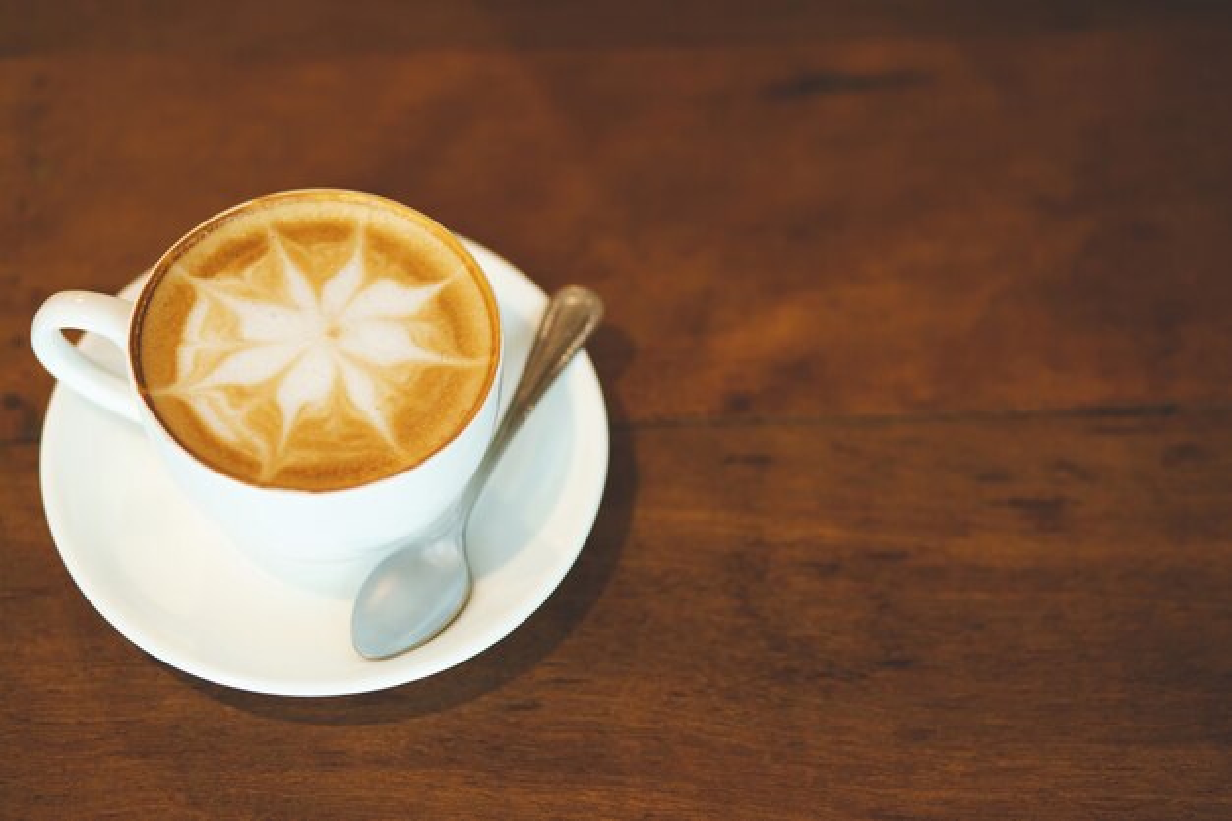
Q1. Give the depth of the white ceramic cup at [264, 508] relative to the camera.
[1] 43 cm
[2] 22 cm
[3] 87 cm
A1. [1]

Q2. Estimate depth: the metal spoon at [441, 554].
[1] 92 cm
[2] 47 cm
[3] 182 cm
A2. [2]

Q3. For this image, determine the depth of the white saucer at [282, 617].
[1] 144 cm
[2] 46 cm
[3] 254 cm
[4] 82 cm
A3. [2]

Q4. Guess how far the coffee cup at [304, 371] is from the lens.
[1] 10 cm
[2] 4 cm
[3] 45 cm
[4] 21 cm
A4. [3]

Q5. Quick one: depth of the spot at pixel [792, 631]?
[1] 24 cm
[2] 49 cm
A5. [2]

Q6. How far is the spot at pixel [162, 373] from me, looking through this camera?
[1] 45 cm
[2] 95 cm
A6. [1]

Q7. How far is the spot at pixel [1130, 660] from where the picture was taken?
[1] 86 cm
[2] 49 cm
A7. [2]

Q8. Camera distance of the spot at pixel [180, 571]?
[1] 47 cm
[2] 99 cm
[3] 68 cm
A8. [1]

